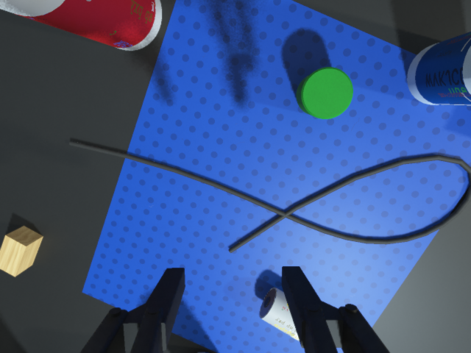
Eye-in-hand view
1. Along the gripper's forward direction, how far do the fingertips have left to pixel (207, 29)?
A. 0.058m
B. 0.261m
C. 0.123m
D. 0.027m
C
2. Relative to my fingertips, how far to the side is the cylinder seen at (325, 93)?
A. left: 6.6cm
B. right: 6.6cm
B
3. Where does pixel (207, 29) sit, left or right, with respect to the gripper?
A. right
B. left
B
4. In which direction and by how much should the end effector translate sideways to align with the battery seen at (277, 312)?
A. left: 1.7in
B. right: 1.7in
B
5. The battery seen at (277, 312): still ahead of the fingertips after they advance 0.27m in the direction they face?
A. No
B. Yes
A
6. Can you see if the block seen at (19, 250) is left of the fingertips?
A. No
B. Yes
B
